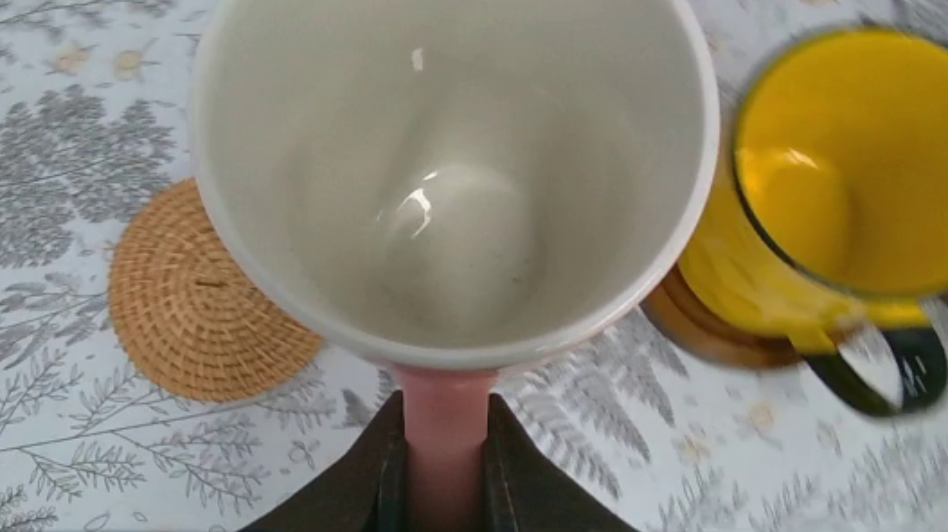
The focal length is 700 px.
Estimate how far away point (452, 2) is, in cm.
12.3
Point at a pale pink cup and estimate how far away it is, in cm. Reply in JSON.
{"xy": [456, 105], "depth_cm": 14.2}
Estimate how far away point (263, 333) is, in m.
0.291
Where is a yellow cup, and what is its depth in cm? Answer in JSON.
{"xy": [867, 191], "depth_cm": 27.2}
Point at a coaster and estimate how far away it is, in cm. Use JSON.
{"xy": [204, 335], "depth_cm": 29.3}
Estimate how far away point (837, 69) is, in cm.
22.8
